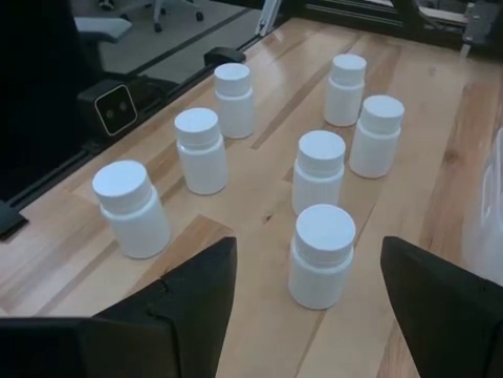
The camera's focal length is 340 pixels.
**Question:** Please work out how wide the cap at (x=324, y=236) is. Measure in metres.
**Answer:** The cap at (x=324, y=236): about 0.034 m.

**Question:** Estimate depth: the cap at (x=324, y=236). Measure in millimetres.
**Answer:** About 197 mm.

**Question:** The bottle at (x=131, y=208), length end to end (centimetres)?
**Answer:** It's about 7.7 cm long.

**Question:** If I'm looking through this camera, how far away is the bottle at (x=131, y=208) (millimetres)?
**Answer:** The bottle at (x=131, y=208) sits about 230 mm away.

